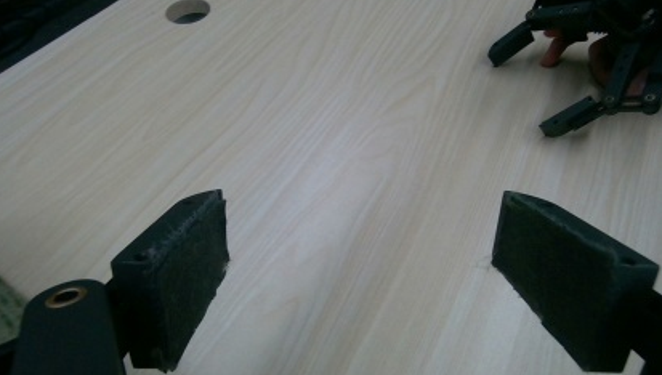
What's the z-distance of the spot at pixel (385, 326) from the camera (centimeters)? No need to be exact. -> About 22 cm from the camera.
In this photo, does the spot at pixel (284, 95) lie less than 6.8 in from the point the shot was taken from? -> no
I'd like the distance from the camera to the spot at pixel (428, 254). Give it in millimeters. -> 242 mm.
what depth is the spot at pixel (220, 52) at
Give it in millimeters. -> Depth: 354 mm.
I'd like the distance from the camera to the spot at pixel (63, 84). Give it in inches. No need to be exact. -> 13 in from the camera.
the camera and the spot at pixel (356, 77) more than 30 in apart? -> no
